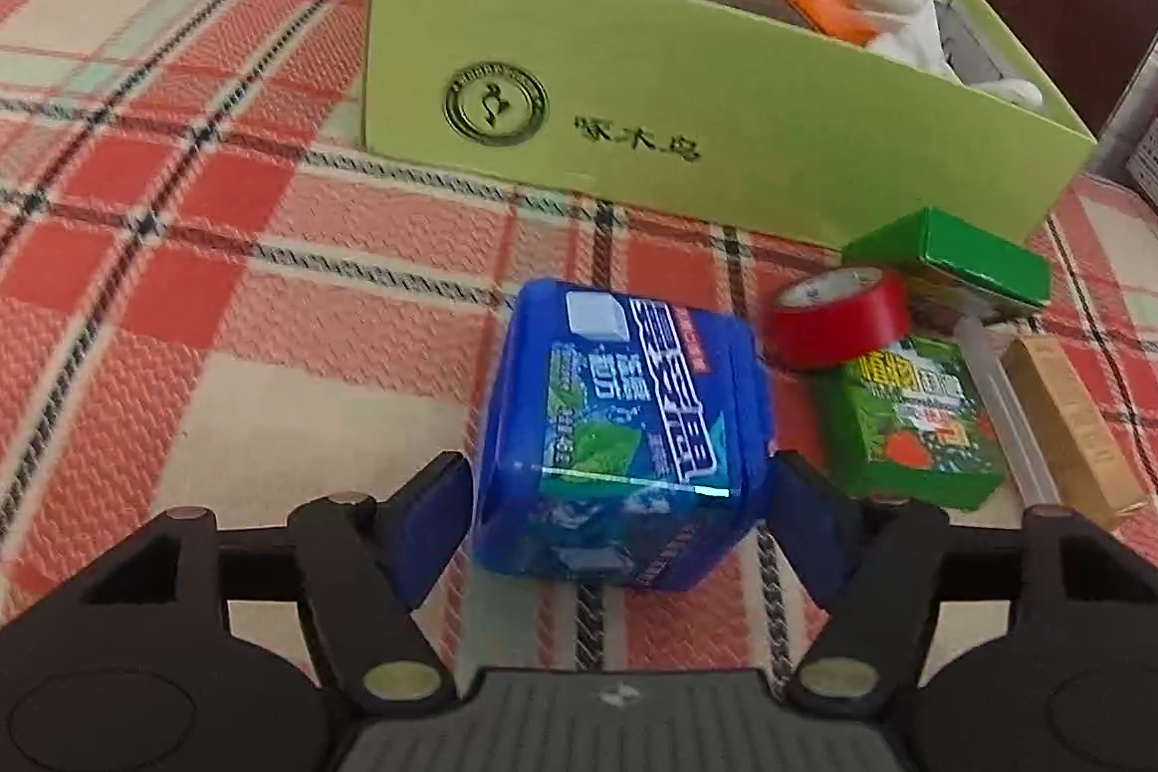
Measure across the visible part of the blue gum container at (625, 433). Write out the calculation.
Actual size ≈ 6.2 cm
Edges: (602, 581), (657, 300)
Size in pixels = √((657 − 602)² + (581 − 300)²) = 286 px
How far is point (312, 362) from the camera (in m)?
0.194
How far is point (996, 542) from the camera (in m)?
0.088
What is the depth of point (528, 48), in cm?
22.7
